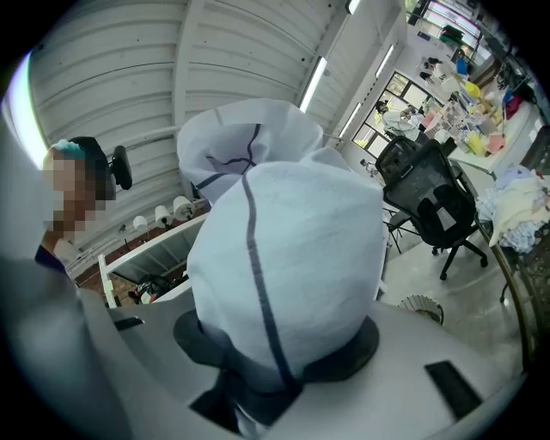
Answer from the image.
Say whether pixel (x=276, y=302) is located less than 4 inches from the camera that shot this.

yes

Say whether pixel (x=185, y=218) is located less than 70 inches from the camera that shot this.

yes

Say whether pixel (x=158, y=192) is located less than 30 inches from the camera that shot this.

no

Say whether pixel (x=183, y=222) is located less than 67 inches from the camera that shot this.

yes

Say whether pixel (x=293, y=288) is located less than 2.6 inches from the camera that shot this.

yes

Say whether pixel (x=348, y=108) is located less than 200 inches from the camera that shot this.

yes

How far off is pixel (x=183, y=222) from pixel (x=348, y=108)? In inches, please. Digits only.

169

